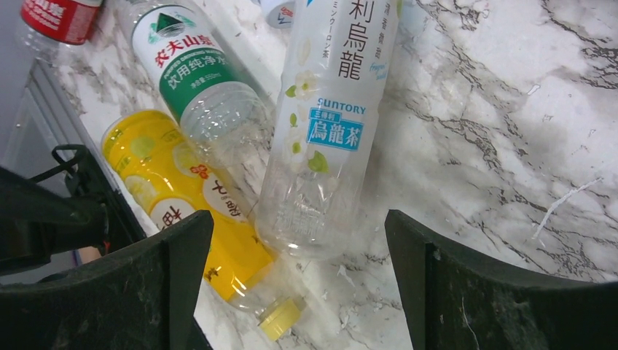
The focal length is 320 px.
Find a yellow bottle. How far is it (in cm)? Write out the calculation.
Position in the image: (174, 186)
Edges: (121, 118), (286, 330)
Size in the image = sqrt((286 - 121)^2 + (330 - 118)^2) = 269 px
Actual size: about 21.4 cm
Depth = focal length * actual size / size in the image = 320 * 21.4 / 269 = 25.5 cm
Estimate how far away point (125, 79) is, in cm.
36.5
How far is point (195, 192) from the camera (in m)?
0.244
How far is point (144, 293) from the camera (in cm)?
8.9
